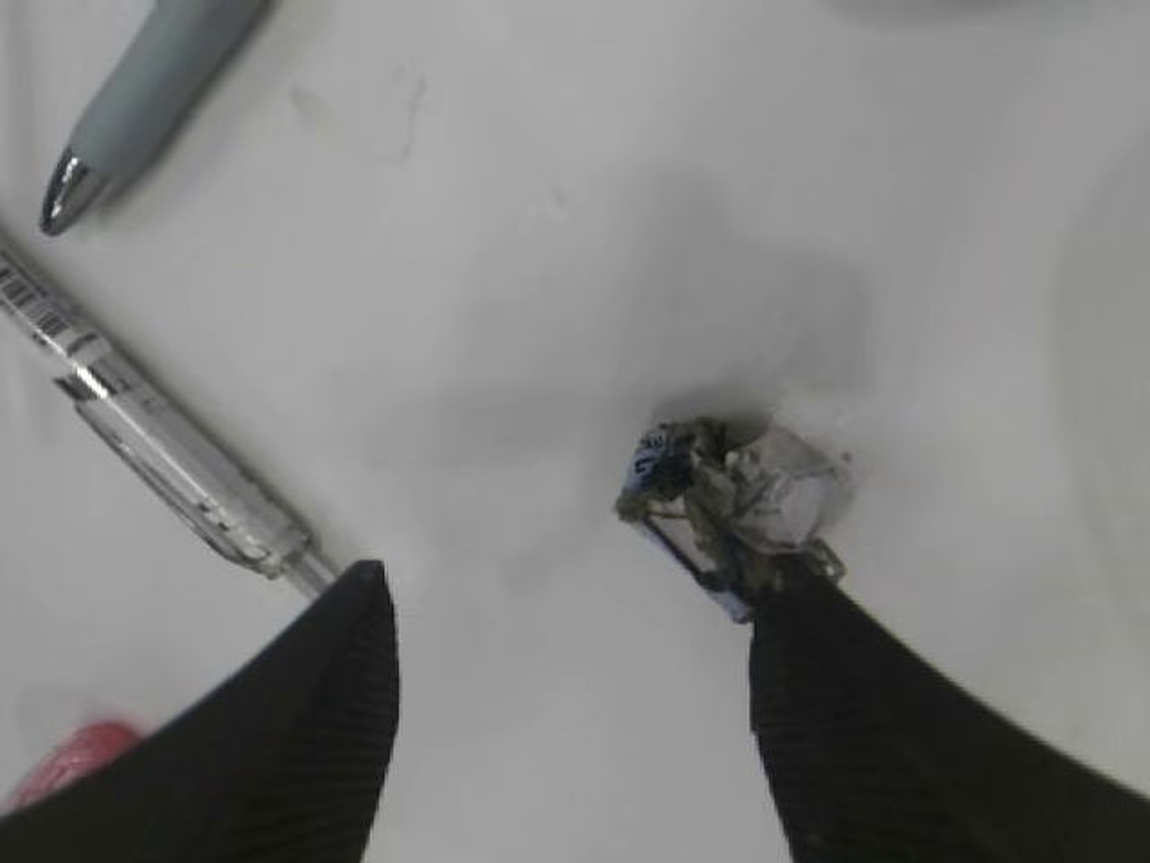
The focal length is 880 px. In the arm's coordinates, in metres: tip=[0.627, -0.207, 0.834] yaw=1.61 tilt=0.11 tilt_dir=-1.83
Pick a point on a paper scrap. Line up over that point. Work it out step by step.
Paper scrap: at (735, 506)
Where the gripper would land: (589, 444)
Error right in the image ≈ 0.025 m
Error up in the image ≈ -0.001 m
Image right, in the arm's axes = (cos(yaw), sin(yaw)) = (cos(1.61), sin(1.61)) = (-0.039, 0.999)
Image up, in the arm's axes = (-sin(yaw), cos(yaw)) = (-0.999, -0.039)
Move = error right × image right + error up × image up = 0.025 × (-0.039, 0.999) + (-0.001) × (-0.999, -0.039) = (0.000, 0.025) m
Goal = tip + move = (0.627, -0.207) + (0.000, 0.025) = (0.627, -0.182) m
Distance to move = √(0.000² + 0.025²) = 0.025 m
Already lined up (within 0.02 m)? 0.025 ≥ 0.02, so no
